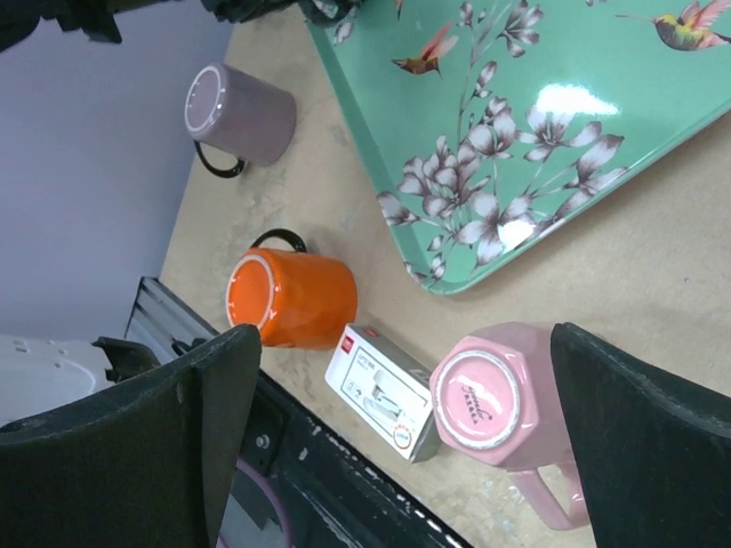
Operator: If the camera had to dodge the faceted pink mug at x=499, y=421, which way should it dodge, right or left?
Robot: left
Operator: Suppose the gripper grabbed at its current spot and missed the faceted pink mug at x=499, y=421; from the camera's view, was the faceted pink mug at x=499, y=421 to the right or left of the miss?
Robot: right
